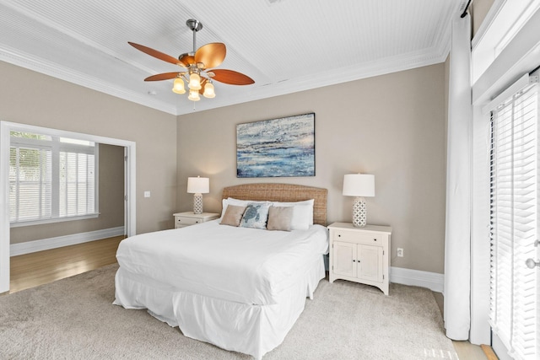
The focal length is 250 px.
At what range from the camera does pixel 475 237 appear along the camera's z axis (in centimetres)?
200

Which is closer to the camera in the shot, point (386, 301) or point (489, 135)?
point (489, 135)

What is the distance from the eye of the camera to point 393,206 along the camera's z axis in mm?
3201

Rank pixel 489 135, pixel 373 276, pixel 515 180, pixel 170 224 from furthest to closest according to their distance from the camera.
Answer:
pixel 170 224 > pixel 373 276 > pixel 489 135 > pixel 515 180

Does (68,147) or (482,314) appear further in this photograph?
(68,147)

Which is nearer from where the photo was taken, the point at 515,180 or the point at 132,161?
the point at 515,180

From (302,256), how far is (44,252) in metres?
4.98

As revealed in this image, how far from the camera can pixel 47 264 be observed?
389 centimetres

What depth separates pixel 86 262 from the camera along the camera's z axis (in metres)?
4.02

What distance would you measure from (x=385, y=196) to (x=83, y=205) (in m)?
6.01

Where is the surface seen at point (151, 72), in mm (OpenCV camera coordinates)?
(-1661, -1502, 3510)

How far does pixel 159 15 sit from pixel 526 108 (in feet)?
9.55

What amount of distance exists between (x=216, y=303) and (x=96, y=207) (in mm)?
5105

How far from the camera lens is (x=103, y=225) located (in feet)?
19.0

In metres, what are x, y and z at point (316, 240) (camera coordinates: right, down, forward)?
(0.54, 0.70, 2.87)

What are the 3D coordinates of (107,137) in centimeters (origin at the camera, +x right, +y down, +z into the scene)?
(-257, -67, 397)

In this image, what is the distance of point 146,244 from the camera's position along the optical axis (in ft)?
7.82

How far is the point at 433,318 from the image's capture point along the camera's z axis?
234 cm

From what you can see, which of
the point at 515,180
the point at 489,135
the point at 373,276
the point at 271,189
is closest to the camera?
the point at 515,180

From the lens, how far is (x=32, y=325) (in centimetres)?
222

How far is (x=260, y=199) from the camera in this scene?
4074 millimetres

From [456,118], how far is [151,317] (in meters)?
3.21

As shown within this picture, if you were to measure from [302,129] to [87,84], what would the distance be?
10.7 feet
